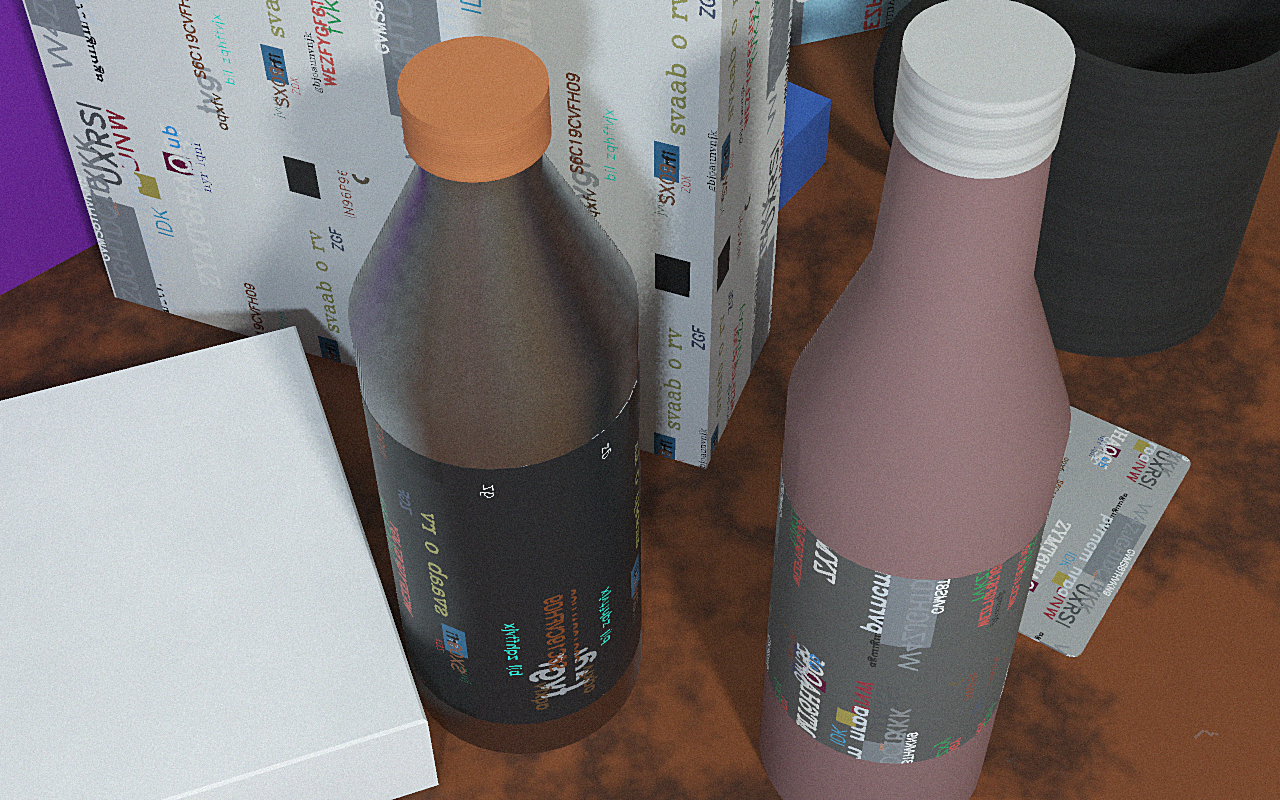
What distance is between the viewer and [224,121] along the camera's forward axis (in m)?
0.521

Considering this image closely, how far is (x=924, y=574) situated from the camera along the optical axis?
15.11 inches

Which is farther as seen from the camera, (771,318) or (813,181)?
(813,181)

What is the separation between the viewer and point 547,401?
0.387 metres

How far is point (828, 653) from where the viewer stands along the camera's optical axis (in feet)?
1.368

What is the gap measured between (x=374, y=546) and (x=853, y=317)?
0.719 ft

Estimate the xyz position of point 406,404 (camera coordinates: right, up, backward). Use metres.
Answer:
(-0.050, -0.001, -0.391)

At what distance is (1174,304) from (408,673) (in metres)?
0.268

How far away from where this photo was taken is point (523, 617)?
44.2 centimetres

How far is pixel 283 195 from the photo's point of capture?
535 mm

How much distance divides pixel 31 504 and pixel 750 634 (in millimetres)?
204

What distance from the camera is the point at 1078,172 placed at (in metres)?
0.535

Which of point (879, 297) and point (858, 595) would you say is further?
point (858, 595)

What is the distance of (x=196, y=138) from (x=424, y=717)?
188mm

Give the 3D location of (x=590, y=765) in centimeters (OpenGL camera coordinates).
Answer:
(-1.3, -9.8, -48.7)

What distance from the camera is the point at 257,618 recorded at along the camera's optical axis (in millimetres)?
479

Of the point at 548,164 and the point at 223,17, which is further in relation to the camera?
the point at 223,17
